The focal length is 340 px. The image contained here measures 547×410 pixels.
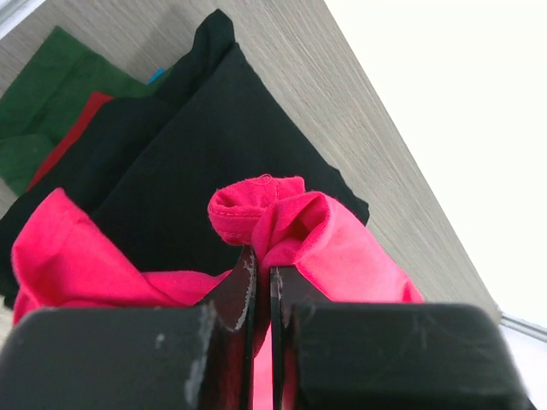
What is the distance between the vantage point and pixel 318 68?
422 millimetres

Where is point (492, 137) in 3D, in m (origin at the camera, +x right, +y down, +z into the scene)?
(0.293, -0.092, 0.445)

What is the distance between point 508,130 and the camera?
1.376ft

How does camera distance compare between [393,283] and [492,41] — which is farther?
[492,41]

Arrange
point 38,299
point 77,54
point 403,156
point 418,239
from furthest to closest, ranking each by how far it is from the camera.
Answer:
1. point 418,239
2. point 403,156
3. point 77,54
4. point 38,299

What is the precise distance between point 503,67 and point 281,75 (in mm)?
241

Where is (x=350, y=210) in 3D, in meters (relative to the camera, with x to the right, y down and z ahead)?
(0.083, 0.004, 0.363)

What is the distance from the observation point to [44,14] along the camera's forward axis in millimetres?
262

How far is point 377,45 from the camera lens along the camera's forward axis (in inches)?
16.92

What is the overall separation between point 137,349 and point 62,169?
10.02 inches

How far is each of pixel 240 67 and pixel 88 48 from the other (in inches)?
5.35

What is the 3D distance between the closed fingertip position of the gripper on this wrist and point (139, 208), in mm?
121

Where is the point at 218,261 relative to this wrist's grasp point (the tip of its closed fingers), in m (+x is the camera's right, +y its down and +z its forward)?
(-0.043, 0.027, 0.127)

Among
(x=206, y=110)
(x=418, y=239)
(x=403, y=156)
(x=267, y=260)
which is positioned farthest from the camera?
(x=418, y=239)

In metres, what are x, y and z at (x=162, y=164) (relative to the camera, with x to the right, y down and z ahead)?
(-0.077, -0.029, 0.232)

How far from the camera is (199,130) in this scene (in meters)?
0.24

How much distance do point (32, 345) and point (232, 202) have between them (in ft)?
0.37

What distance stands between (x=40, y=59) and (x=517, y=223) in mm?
685

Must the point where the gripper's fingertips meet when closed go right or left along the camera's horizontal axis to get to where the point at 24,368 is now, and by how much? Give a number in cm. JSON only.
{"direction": "left", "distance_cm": 1.9}

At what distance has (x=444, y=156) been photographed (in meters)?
0.53

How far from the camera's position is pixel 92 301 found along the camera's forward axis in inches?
6.14

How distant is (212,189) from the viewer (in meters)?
0.26

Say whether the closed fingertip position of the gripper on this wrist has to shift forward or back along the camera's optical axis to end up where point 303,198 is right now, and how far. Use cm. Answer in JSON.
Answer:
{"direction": "back", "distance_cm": 2.1}

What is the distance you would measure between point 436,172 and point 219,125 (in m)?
0.46

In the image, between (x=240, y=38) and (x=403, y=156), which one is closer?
(x=240, y=38)

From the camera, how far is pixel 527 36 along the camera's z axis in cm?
31.9

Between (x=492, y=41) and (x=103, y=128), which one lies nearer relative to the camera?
(x=103, y=128)
